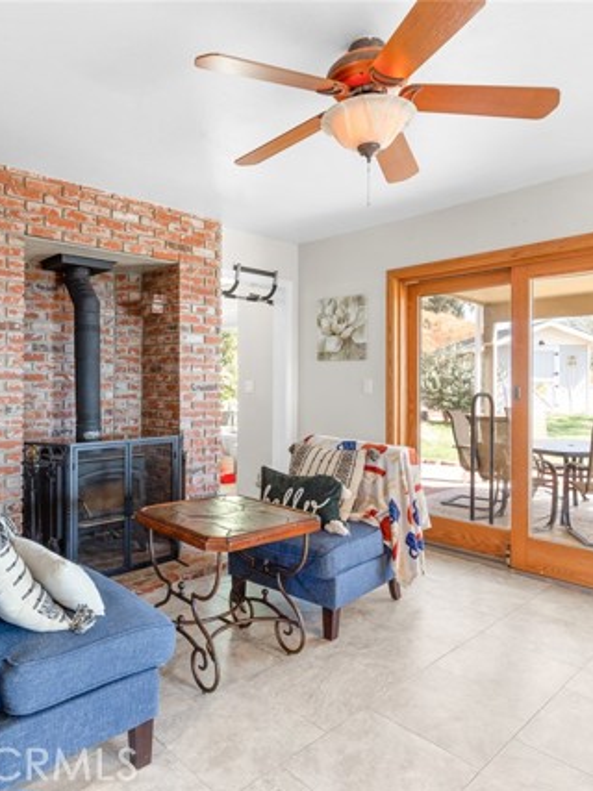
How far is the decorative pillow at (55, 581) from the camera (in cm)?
173.0
